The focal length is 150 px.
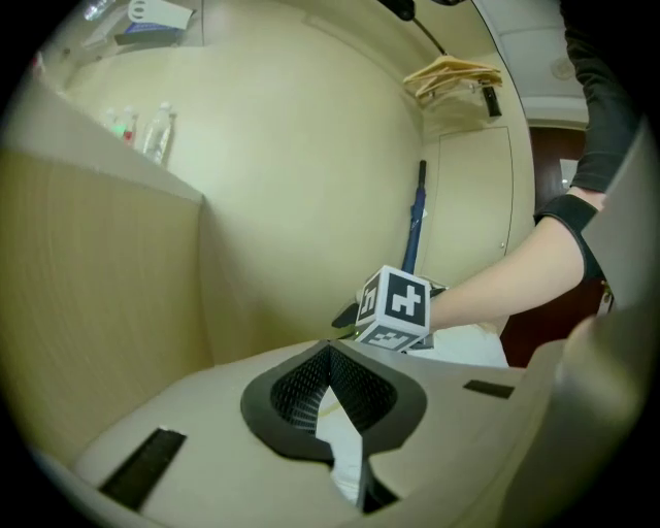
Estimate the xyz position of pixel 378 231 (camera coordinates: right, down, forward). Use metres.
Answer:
(0.221, -0.134, 0.655)

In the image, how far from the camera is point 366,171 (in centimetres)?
54.5

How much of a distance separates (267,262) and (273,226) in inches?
4.32

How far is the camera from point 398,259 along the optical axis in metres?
0.781

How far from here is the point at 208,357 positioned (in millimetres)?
366

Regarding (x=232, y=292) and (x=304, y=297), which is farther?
(x=304, y=297)

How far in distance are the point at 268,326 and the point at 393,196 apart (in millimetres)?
741

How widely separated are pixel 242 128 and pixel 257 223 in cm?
27.3

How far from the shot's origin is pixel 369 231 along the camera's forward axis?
2.057 ft

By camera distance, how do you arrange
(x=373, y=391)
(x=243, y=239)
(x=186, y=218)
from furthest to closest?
(x=243, y=239), (x=186, y=218), (x=373, y=391)

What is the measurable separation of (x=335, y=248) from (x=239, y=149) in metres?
0.432

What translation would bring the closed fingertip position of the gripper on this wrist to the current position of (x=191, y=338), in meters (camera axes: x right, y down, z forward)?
(-0.301, 0.111, 0.140)

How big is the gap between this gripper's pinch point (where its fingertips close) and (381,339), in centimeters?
8.7

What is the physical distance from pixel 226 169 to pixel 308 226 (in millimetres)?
288

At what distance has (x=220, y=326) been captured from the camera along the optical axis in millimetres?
415

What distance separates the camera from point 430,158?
66.0 centimetres

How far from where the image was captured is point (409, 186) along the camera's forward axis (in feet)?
2.277

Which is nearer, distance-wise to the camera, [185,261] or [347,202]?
[185,261]

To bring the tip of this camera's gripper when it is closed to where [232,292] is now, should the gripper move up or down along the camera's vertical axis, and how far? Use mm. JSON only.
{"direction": "down", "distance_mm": 37}

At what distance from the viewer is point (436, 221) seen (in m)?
0.670

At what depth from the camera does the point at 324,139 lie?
433 millimetres

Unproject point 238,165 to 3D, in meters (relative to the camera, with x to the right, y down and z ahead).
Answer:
(-0.237, -0.256, 0.342)

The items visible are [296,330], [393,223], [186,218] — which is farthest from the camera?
[393,223]

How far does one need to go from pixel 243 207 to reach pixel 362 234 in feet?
1.420

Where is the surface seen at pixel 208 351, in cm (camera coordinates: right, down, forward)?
(-37.3, 27.9, 37.8)

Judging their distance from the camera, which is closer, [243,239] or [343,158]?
[243,239]

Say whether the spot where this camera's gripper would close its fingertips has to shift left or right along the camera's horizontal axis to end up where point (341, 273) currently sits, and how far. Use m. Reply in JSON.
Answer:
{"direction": "right", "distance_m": 0.045}
